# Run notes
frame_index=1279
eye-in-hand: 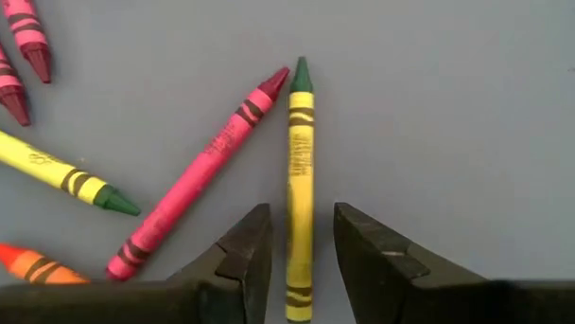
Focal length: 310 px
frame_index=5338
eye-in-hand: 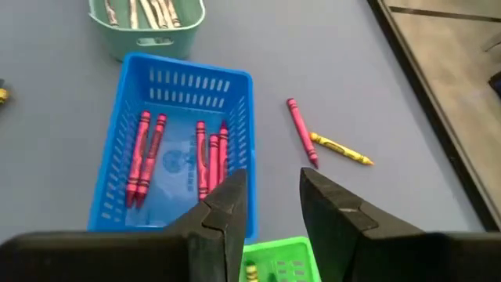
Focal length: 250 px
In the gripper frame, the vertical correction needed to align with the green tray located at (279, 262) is 4.8 inches down.
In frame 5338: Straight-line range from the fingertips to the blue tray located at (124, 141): 6.0 inches.
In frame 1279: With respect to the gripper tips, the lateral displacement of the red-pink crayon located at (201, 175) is 1.3 inches left.
